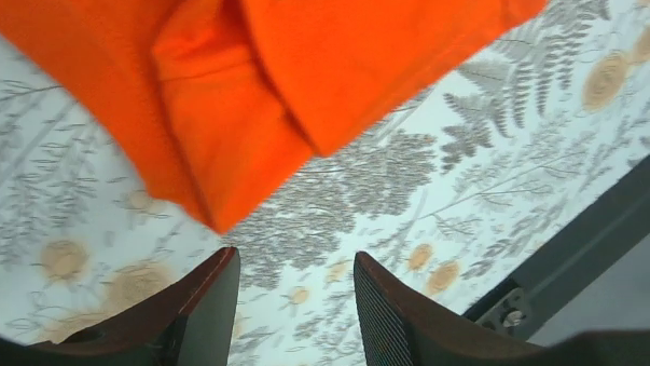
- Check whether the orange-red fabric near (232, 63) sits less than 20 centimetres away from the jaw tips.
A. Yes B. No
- A
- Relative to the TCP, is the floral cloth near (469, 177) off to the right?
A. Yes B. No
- A
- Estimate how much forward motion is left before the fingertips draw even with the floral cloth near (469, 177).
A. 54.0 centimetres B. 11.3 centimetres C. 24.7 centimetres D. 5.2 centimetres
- B
